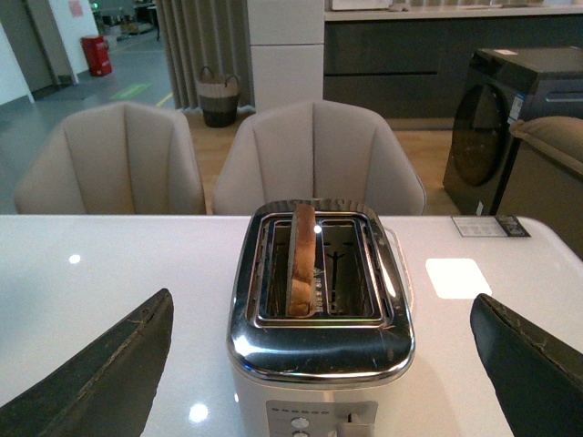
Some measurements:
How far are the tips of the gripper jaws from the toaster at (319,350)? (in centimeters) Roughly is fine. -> It measures 19 cm.
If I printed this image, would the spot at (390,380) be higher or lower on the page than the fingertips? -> The spot at (390,380) is lower in the image.
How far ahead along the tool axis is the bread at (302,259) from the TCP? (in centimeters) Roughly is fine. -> 18 cm in the pointing direction.
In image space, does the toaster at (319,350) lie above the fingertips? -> No.
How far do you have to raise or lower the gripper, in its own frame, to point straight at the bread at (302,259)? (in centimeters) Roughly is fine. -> It's 11 cm down.
